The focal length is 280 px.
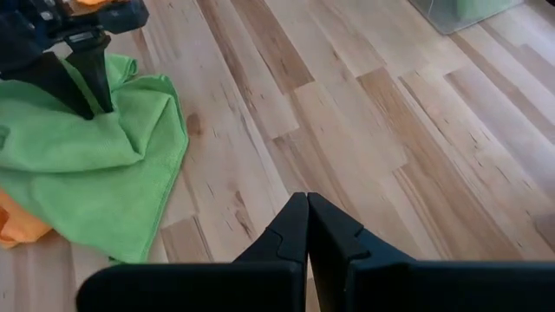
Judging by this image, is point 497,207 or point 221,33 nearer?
point 497,207

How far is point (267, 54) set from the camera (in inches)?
14.21

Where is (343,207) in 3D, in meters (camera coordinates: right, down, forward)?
(0.060, 0.050, 0.278)

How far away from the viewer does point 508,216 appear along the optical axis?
262 millimetres

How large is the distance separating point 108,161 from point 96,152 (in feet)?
0.049

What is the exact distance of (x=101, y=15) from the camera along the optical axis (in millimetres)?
237

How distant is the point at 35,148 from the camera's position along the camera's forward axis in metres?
0.255

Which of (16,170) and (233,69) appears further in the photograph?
(233,69)

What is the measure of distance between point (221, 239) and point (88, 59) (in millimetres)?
212

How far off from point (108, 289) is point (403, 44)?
0.393 metres

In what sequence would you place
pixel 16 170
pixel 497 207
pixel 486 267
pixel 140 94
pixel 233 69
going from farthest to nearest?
pixel 233 69 → pixel 140 94 → pixel 497 207 → pixel 16 170 → pixel 486 267

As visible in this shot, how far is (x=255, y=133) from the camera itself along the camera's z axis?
31.7 centimetres

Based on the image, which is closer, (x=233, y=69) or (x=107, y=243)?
(x=107, y=243)

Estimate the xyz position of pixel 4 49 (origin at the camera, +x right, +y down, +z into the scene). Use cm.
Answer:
(-20.8, -8.0, 21.0)

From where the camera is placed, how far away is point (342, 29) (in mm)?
368

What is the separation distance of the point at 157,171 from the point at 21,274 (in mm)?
162

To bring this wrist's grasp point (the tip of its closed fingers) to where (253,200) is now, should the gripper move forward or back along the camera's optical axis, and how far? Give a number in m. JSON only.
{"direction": "forward", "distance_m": 0.178}

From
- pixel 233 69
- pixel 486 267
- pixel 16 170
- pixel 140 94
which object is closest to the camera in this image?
pixel 486 267

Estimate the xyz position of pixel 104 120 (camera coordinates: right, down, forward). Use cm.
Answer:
(-18.1, -3.6, 28.3)

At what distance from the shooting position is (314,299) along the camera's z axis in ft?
0.813

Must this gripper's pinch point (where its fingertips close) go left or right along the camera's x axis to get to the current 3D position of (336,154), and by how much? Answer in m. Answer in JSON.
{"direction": "right", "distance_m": 0.046}

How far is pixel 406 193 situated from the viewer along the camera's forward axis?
0.278 metres

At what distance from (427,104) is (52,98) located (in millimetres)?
401

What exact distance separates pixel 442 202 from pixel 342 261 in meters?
0.254

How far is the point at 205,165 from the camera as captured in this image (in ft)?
1.004

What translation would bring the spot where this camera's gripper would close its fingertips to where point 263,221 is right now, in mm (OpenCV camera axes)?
(-30, 45, 169)

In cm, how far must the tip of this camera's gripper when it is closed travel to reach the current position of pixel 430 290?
7.5
